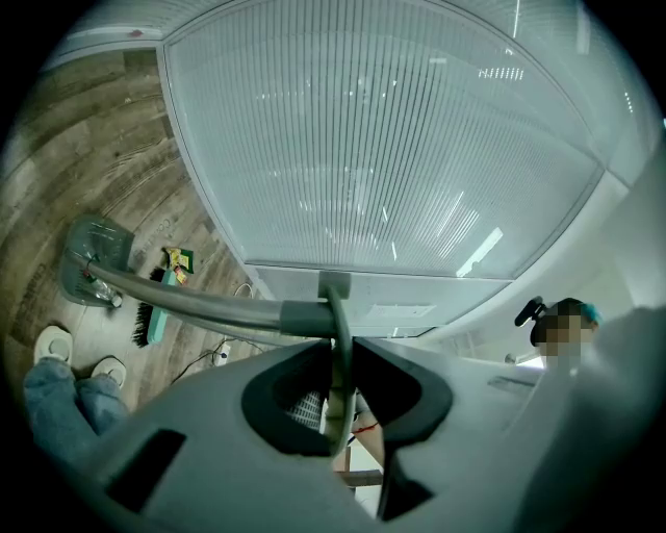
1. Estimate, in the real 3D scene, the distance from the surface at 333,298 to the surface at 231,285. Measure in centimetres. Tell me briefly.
106.2 cm or so.
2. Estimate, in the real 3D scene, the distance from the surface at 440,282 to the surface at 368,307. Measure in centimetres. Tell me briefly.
72.8 cm or so.
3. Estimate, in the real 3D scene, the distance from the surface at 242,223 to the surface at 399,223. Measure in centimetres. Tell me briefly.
81.4 cm or so.
